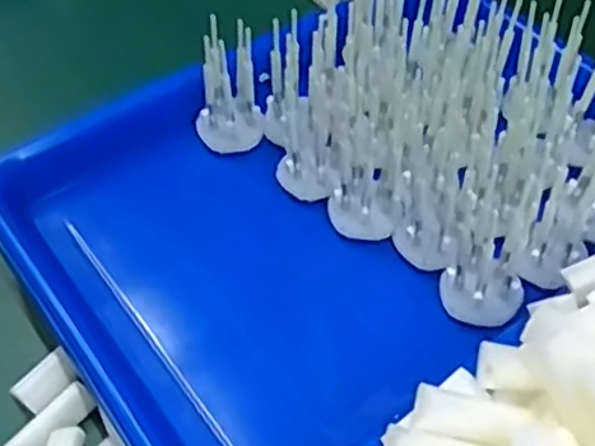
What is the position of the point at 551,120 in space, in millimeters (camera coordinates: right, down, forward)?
(139, -56, 423)

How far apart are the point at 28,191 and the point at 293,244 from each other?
0.480 feet

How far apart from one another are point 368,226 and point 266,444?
4.95 inches

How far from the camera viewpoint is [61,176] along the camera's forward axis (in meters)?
0.426

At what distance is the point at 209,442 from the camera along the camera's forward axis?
0.326 metres

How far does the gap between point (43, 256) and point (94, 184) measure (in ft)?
0.178

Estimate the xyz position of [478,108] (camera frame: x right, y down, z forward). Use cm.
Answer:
(10.2, -6.4, 43.4)

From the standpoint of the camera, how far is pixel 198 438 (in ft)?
1.082

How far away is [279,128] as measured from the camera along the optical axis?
1.473 feet

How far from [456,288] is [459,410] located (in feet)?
0.294

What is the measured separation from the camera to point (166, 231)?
417mm

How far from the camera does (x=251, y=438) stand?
33.0 cm

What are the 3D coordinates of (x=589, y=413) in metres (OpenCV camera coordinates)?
(0.106, 0.069, 0.273)

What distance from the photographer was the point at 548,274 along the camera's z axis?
373mm

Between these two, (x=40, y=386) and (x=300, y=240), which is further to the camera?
(x=300, y=240)

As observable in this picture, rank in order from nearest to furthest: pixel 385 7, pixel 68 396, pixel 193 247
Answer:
1. pixel 68 396
2. pixel 193 247
3. pixel 385 7

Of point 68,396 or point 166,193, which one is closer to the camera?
point 68,396

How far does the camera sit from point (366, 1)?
456 millimetres

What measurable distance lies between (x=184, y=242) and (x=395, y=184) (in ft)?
0.388

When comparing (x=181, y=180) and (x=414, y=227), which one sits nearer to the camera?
(x=414, y=227)

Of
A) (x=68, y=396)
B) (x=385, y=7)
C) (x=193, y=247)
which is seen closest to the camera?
(x=68, y=396)

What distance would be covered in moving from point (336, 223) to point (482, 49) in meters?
0.134

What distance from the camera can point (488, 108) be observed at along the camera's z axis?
1.430 ft
